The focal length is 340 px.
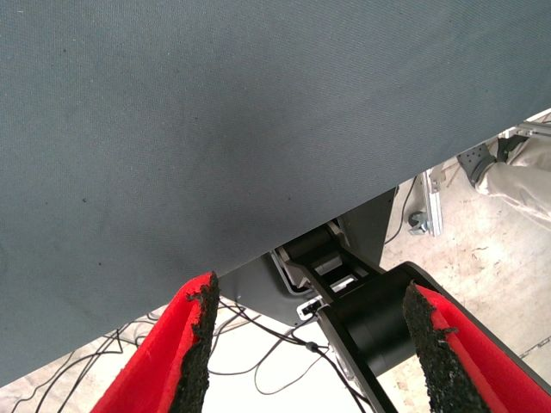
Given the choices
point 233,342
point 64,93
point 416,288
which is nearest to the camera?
point 416,288

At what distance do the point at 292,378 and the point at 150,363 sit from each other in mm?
1620

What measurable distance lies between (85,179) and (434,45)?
207 millimetres

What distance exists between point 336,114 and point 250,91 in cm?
5.2

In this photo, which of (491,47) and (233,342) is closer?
(491,47)

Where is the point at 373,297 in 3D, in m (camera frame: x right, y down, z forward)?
(0.133, 0.126, 0.484)

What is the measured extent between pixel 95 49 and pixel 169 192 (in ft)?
0.243

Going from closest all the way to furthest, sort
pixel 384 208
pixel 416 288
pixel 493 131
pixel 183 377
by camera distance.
pixel 183 377 → pixel 416 288 → pixel 493 131 → pixel 384 208

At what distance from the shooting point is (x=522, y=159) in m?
1.222

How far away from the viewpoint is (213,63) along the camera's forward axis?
164 millimetres

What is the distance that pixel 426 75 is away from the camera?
20.0 cm

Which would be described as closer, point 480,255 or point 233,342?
point 233,342

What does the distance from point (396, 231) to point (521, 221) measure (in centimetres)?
69.3

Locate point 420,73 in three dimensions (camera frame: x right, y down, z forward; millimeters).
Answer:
(83, -82, 199)

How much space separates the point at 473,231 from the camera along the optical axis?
1.492 m

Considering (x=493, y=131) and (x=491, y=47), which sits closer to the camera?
(x=491, y=47)

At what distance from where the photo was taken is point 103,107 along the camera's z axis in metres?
0.158

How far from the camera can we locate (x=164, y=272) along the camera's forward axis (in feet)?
0.647

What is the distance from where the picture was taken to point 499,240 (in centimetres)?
156.6

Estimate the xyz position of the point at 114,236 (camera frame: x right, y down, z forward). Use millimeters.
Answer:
(-90, 14, 181)

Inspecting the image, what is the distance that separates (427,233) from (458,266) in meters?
0.293

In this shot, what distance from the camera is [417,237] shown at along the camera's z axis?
1.407 meters

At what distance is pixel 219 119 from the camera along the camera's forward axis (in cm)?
17.5
